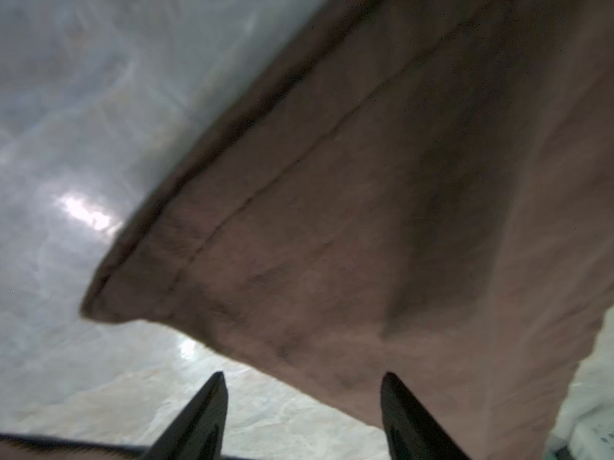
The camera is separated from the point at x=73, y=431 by 97 mm.
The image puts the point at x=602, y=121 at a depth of 84 mm.
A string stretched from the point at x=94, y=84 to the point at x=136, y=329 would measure 65 mm.
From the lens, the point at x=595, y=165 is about 92 mm away.
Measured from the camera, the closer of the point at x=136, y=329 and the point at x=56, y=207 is the point at x=56, y=207.
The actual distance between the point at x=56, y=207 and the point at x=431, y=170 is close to 95 mm.
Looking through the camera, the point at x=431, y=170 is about 77 mm away.
